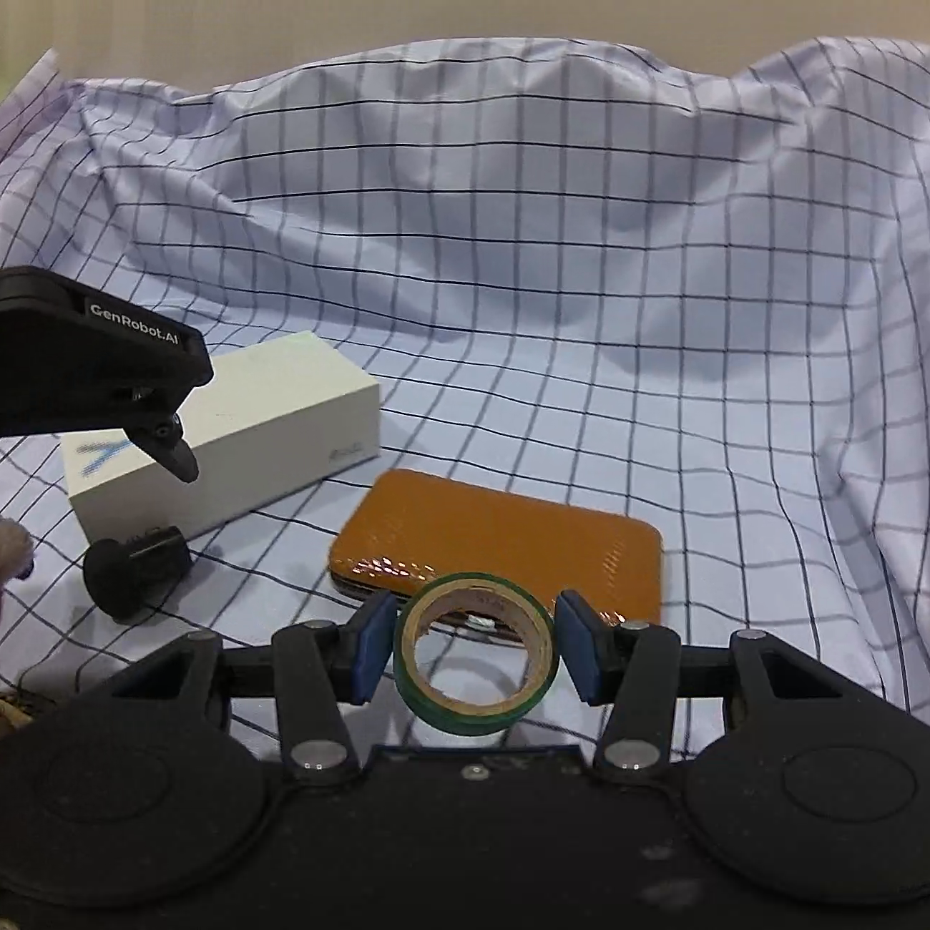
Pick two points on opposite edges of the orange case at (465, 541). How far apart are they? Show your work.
Actual size ≈ 14.8 cm
Endpoints: (343, 528), (660, 563)
Size in pixels = √((660 - 343)² + (563 - 528)²) = 319 px
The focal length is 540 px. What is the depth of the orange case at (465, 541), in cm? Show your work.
Distance = focal length × actual size / size in pixels = 540 × 14.8 / 319 = 25.1 cm
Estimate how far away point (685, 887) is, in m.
0.036
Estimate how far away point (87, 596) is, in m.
0.211
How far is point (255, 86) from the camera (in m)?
0.360
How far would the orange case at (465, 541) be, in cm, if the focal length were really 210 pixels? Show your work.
Distance = focal length × actual size / size in pixels = 210 × 14.8 / 319 = 9.7 cm
